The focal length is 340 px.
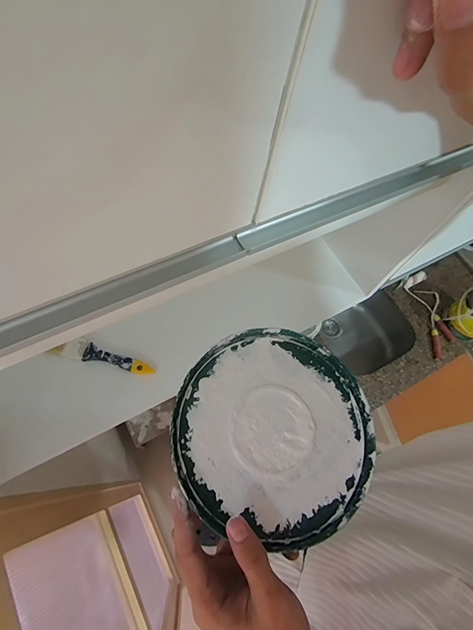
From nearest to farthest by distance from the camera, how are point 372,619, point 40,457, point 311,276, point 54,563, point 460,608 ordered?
1. point 460,608
2. point 372,619
3. point 40,457
4. point 311,276
5. point 54,563

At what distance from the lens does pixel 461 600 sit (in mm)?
239

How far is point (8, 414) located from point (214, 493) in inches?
15.18

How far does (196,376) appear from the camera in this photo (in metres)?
0.296

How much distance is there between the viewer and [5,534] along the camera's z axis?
0.457 m

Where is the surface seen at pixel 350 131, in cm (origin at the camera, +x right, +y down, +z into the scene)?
(7.5, -12.0, 22.2)

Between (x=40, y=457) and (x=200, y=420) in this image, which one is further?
(x=40, y=457)

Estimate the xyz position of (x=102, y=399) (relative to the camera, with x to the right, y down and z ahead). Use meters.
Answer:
(-0.205, 0.130, 0.519)

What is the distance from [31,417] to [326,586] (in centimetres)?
44.6

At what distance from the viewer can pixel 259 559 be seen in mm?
236

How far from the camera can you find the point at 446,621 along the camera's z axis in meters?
0.240

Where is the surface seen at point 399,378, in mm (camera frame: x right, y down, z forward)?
(597, 235, 1249)

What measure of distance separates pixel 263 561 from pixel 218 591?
4.0 centimetres

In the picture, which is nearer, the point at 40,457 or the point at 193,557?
the point at 193,557

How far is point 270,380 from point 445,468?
0.647 feet

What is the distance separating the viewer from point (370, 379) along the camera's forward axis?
122.6cm

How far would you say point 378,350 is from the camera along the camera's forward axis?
1.464 meters

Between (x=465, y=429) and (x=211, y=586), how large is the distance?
0.286 meters

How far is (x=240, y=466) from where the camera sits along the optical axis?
27.7 centimetres

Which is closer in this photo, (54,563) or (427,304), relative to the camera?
(54,563)

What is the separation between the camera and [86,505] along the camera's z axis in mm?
829

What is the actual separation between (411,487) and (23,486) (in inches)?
30.44

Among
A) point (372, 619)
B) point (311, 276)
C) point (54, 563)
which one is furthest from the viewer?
point (54, 563)
